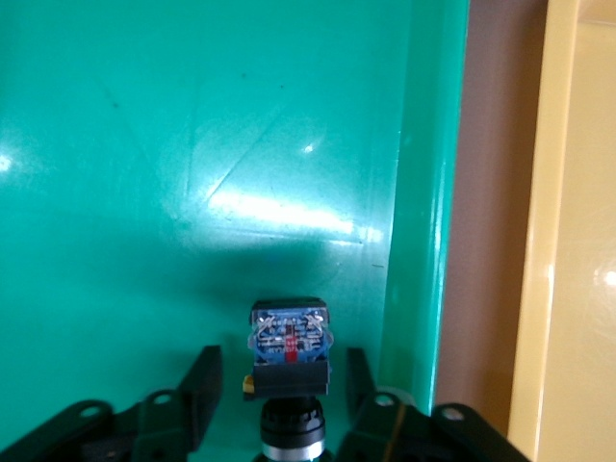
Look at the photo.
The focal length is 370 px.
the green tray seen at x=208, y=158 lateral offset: 4.0 centimetres to the left
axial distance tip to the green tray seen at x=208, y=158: 3.6 centimetres
